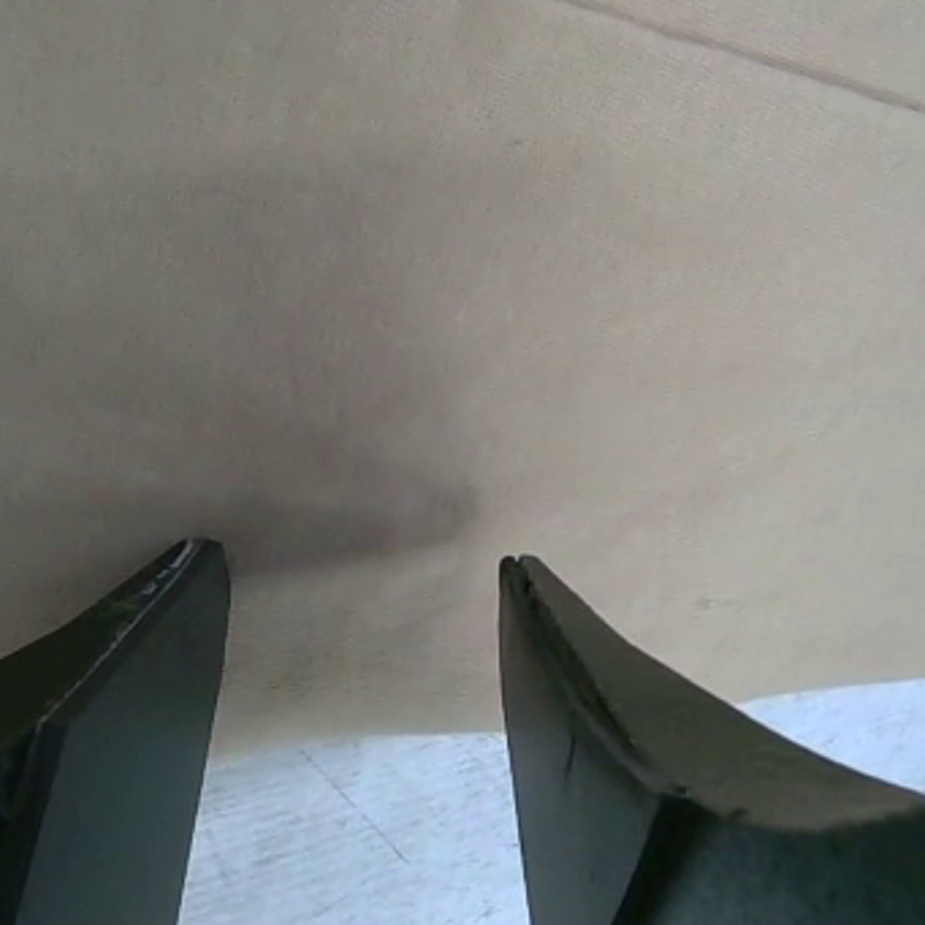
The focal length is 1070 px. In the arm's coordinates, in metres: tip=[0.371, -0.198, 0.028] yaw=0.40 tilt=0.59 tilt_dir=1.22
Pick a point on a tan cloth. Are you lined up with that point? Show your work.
Tan cloth: pixel (714, 202)
Spot straight below the gripper: (323, 528)
Error right in the image ≈ 0.065 m
Error up in the image ≈ 0.043 m
Image right, in the arm's axes = (cos(yaw), sin(yaw)) = (cos(0.40), sin(0.40)) = (0.921, 0.389)
Image up, in the arm's axes = (-sin(yaw), cos(yaw)) = (-0.389, 0.921)
Move = error right × image right + error up × image up = 0.065 × (0.921, 0.389) + 0.043 × (-0.389, 0.921) = (0.043, 0.065) m
Target = tip + move = (0.371, -0.198) + (0.043, 0.065) = (0.414, -0.133) m
Distance to move = √(0.043² + 0.065²) = 0.078 m
Lined up (within 0.02 m)? 0.078 ≥ 0.02, so no
